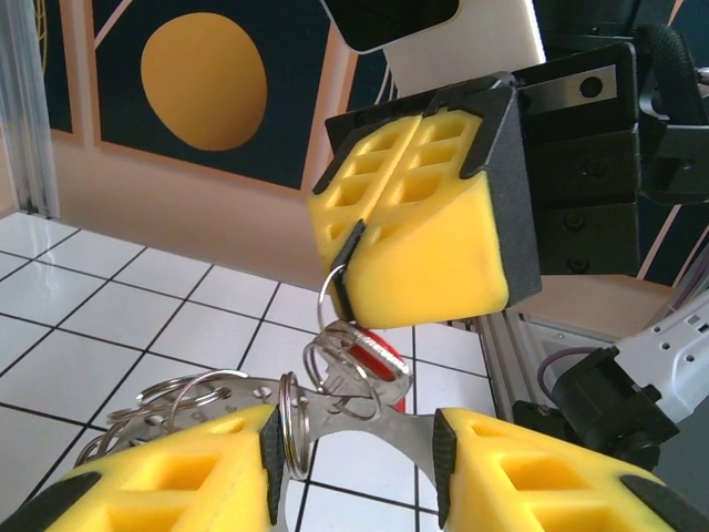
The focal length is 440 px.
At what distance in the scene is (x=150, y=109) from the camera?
62.4 centimetres

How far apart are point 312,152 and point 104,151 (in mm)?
321

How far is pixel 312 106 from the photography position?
601 mm

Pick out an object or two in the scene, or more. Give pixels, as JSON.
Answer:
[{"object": "thin split ring", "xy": [329, 297]}, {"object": "red-headed key", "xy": [382, 357]}, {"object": "flat perforated metal plate", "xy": [388, 428]}]

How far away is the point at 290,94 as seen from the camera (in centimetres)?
59.6

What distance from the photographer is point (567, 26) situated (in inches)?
6.88

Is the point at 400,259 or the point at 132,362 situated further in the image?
the point at 132,362

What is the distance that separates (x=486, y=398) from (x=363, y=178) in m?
0.483

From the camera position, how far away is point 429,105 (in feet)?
0.431

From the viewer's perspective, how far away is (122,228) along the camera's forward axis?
0.716 metres

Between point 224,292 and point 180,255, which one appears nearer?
point 224,292

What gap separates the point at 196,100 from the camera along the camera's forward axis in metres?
0.612

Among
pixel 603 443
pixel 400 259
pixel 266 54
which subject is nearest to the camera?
pixel 400 259

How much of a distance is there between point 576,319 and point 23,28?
90.9cm

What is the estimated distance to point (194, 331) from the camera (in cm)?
51.2

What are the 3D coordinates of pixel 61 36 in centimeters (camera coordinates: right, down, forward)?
(-39.3, -31.4, 58.7)

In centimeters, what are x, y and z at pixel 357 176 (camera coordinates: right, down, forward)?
(0.1, -2.5, 12.0)

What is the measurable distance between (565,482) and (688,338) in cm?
36.7
